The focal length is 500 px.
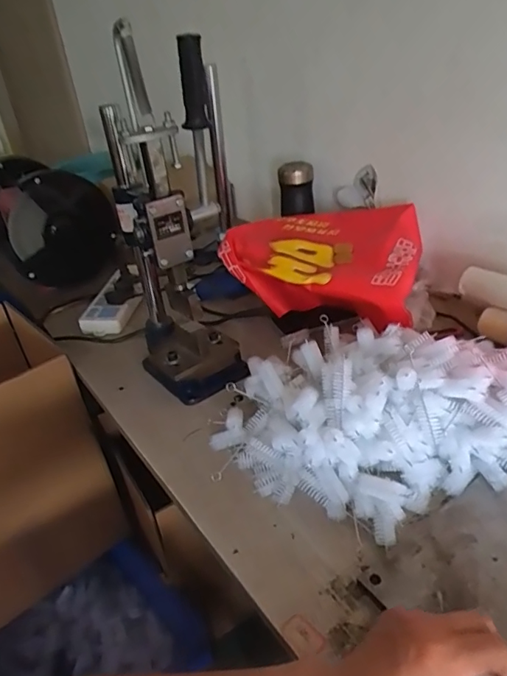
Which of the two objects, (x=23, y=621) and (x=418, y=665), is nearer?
(x=418, y=665)

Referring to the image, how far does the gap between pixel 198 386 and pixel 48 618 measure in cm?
75.2

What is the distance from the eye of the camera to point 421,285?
0.901m

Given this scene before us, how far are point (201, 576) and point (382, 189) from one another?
842mm

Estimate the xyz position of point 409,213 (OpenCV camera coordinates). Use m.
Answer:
(0.272, -0.218, 0.874)

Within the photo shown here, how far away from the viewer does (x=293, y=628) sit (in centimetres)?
43.7

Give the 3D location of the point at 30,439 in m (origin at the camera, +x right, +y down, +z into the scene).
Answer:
(-0.369, 0.169, 0.829)

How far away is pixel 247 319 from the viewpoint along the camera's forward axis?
0.926m

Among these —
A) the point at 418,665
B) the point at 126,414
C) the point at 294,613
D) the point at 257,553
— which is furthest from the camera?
the point at 126,414

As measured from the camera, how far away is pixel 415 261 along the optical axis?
786 millimetres

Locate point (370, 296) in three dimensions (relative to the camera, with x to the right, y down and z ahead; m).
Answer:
(0.170, -0.061, 0.728)

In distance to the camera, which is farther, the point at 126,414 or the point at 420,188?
the point at 420,188

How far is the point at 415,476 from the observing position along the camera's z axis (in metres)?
0.522

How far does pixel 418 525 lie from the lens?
509mm

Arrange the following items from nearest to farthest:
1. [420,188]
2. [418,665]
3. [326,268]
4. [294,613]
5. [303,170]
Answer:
[418,665] → [294,613] → [326,268] → [420,188] → [303,170]

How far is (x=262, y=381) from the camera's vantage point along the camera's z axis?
62.3cm

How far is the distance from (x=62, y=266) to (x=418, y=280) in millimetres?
739

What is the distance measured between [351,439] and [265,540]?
0.138m

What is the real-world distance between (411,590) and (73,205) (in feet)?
3.046

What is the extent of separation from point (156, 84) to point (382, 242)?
0.438m

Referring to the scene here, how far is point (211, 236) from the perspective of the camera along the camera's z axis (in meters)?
1.207

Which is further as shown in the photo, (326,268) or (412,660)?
(326,268)

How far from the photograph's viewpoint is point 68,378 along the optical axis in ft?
2.725
